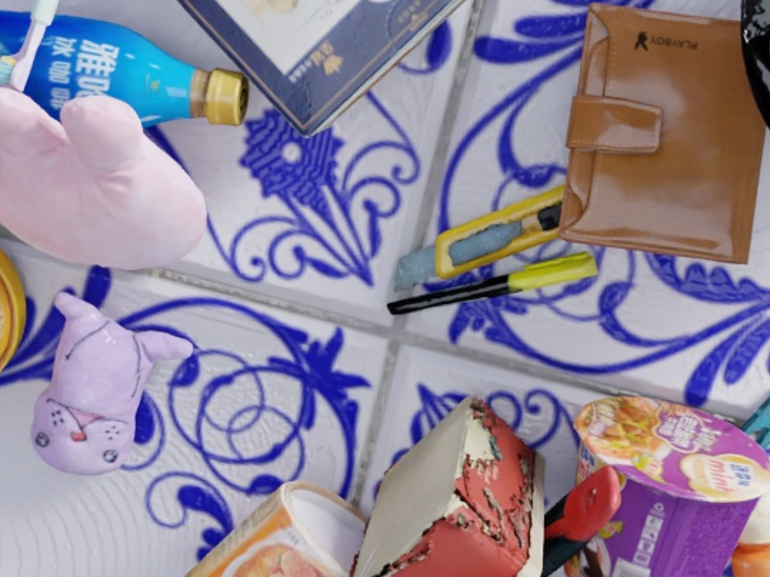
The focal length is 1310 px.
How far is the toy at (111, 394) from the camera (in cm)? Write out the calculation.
Edges: (116, 322), (58, 470)
Real size across the view ≈ 9.4 cm
Size in pixels = sqrt((116 - 58)^2 + (470 - 322)^2) = 159 px
Depth = focal length * real size / size in pixels = 1310 * 9.4 / 159 = 77.4 cm
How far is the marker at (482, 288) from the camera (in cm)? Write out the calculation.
Edges: (390, 313), (595, 262)
Real size across the view ≈ 12.2 cm
Size in pixels = sqrt((595 - 390)^2 + (313 - 262)^2) = 211 px
Depth = focal length * real size / size in pixels = 1310 * 12.2 / 211 = 75.7 cm
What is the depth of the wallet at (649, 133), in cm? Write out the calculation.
Edges: (682, 14), (651, 252)
Real size across the view ≈ 13.1 cm
Size in pixels = sqrt((682 - 651)^2 + (252 - 14)^2) = 240 px
Depth = focal length * real size / size in pixels = 1310 * 13.1 / 240 = 71.5 cm
